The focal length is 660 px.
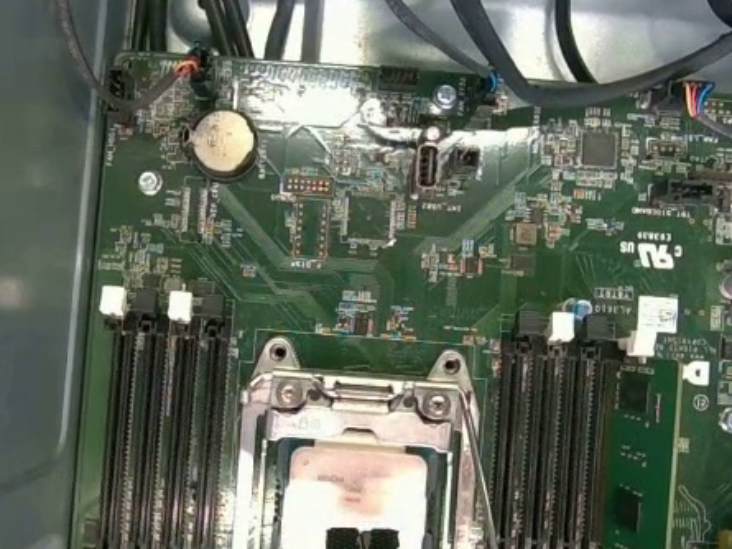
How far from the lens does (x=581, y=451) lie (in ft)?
0.680

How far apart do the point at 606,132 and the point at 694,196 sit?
3.5 cm

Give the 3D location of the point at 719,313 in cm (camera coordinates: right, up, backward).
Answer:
(11.5, -1.3, -21.8)

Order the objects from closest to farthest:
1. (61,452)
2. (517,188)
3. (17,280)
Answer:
(17,280) < (61,452) < (517,188)

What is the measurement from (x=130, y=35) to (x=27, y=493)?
155 mm

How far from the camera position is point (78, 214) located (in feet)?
0.657

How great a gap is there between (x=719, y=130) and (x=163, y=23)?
7.44 inches

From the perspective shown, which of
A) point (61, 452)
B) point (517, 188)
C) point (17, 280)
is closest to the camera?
point (17, 280)

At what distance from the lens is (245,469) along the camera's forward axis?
20.3 centimetres

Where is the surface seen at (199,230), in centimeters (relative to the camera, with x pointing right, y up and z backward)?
(-5.4, 1.4, -21.1)

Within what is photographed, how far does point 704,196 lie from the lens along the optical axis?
0.215 metres

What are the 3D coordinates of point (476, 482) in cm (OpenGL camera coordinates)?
(3.5, -6.6, -20.7)

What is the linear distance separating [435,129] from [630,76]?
81 mm

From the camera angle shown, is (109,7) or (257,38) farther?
(257,38)

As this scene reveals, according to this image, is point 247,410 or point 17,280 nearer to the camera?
point 17,280

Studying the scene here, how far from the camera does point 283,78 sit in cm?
21.7

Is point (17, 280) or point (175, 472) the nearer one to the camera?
point (17, 280)

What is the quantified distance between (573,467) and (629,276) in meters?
0.064

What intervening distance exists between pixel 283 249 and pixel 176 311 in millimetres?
41

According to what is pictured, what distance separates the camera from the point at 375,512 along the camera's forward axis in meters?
0.198

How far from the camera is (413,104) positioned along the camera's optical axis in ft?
0.718

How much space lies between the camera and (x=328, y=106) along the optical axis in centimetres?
21.7

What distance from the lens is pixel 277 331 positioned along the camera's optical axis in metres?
0.209
